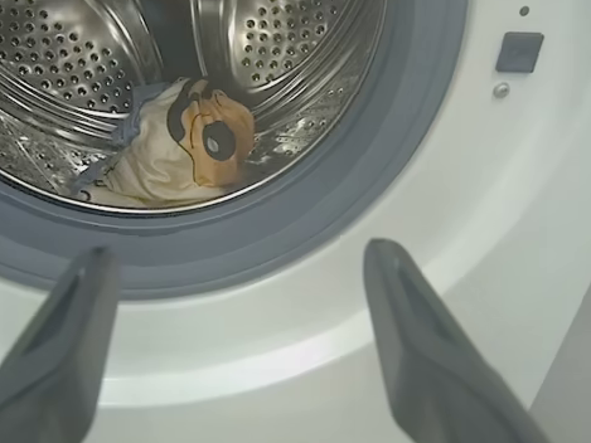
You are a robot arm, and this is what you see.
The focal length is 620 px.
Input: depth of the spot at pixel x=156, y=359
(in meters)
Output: 0.399 m
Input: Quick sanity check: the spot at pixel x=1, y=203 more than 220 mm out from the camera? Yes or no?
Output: yes
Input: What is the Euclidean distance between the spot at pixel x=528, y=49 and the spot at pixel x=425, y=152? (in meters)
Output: 0.075 m
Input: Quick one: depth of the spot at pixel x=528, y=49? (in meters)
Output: 0.312 m
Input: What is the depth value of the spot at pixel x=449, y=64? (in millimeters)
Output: 310 mm
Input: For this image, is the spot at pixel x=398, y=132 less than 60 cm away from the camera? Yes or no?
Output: yes
